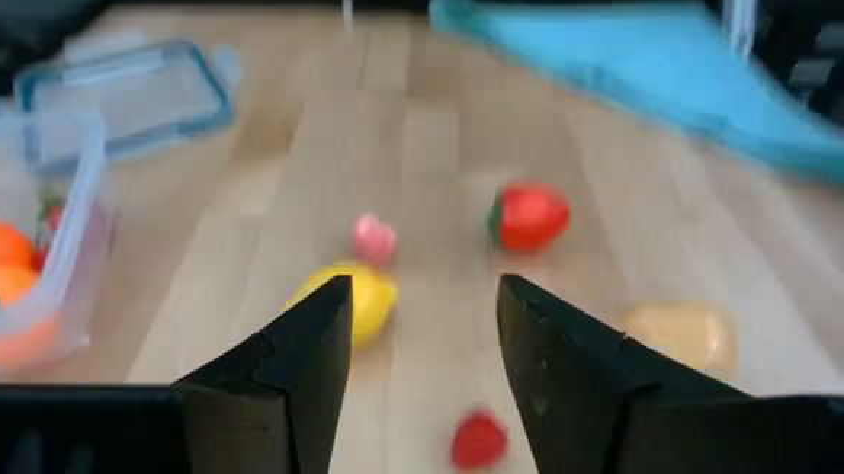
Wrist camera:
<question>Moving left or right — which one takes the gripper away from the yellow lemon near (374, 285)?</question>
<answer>Right.</answer>
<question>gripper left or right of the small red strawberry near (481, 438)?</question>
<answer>Left.</answer>
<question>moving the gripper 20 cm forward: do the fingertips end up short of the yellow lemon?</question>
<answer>No.</answer>
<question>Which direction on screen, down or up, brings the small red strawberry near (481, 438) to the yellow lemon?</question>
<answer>Up.</answer>
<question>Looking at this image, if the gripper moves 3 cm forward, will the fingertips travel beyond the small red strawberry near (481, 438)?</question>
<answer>No.</answer>
